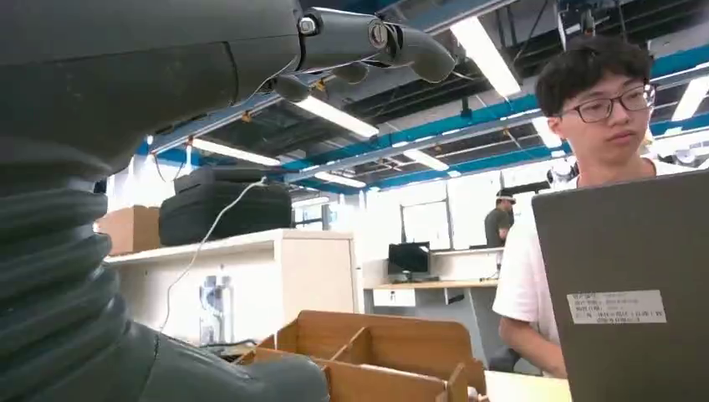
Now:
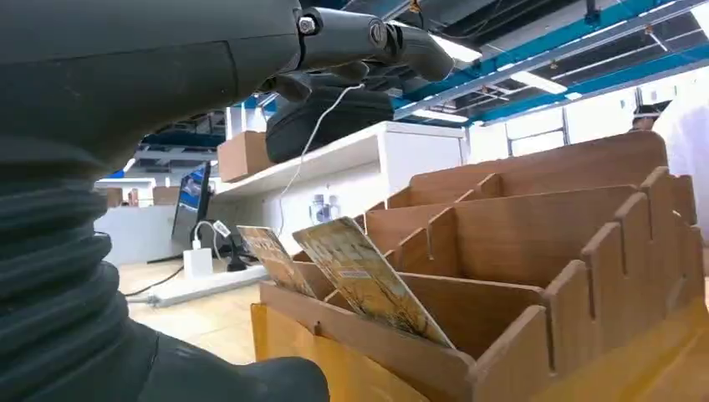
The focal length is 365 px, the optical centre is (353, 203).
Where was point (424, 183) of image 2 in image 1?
[310, 321]
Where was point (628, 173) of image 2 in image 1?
[445, 356]
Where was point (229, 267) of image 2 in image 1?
hidden
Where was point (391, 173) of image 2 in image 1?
[285, 277]
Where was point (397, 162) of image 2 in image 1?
[291, 266]
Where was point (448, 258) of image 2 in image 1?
out of view
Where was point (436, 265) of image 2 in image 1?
out of view
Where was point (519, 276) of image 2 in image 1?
out of view
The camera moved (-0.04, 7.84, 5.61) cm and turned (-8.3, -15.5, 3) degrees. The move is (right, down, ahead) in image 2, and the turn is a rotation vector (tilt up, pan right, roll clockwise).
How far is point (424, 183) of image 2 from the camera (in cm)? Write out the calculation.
Same point in image 1: (310, 321)
Lens distortion: small
With the camera's turn undone = (310, 321) rotated by (8.3, 15.5, -3) degrees = (414, 265)
Parallax in y = 265 − 183 = 82 px
Pixels from centre = 265 − 203 = 62 px
Depth = (focal length × move down − pixels from centre × move ahead) ÷ parallax = (365 × 7.84 − 62 × 5.61) ÷ 82 = (2861.6 − 347.82) ÷ 82 = 2513.78 ÷ 82 = 30.7 cm
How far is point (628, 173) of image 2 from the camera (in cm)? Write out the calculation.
Same point in image 1: (445, 356)
Lens distortion: small
With the camera's turn undone = (445, 356) rotated by (8.3, 15.5, -3) degrees = (560, 302)
Parallax in y = 302 − 173 = 129 px
Pixels from centre = 302 − 203 = 99 px
Depth = (focal length × move down − pixels from centre × move ahead) ÷ parallax = (365 × 7.84 − 99 × 5.61) ÷ 129 = (2861.6 − 555.39) ÷ 129 = 2306.21 ÷ 129 = 17.9 cm
